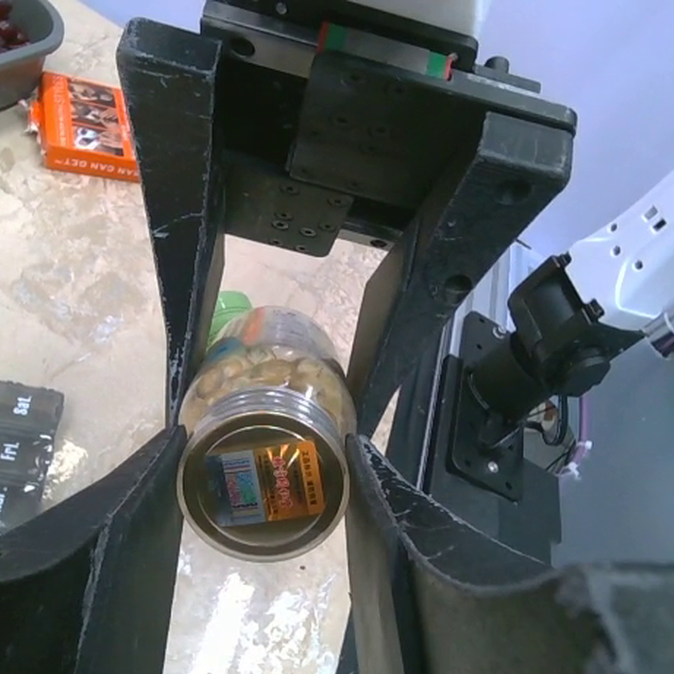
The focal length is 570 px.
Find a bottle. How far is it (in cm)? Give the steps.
Position in the image: (266, 410)
Edge pixels: (188, 429), (344, 438)
Span in the image = √((344 − 188)² + (438 − 429)²) = 156 px
Physical span ≈ 3.7 cm
Depth = focal length × physical span / span in the image = 570 × 3.7 / 156 = 13.5 cm
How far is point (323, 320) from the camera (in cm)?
49.6
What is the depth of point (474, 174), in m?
0.125
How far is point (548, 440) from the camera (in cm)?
51.1
